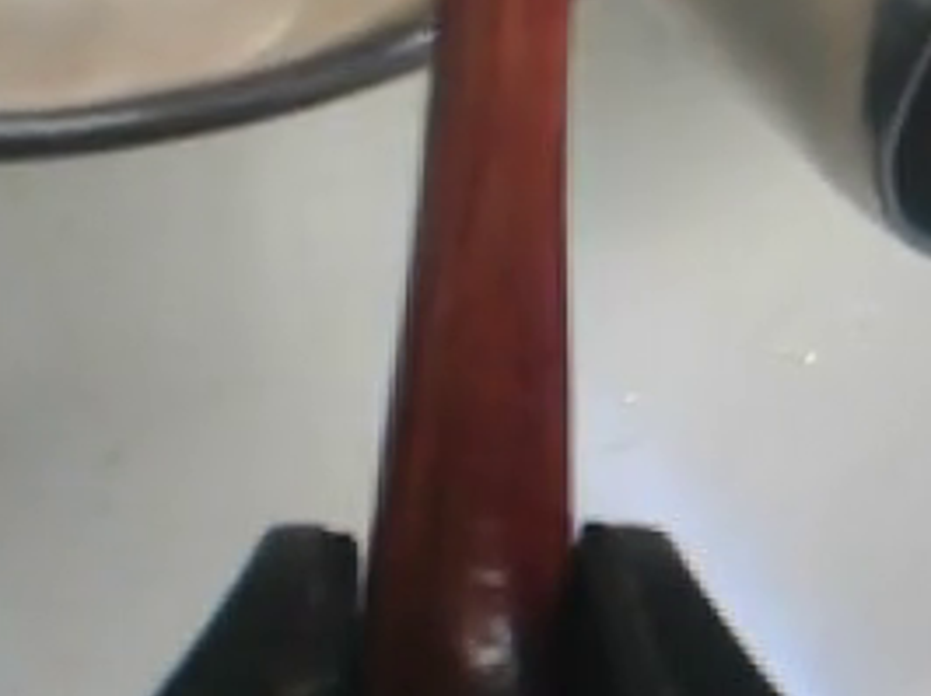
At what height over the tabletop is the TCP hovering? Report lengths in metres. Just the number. 0.100
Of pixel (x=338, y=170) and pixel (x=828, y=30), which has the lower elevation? pixel (x=338, y=170)
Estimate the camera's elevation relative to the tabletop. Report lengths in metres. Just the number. 0.145
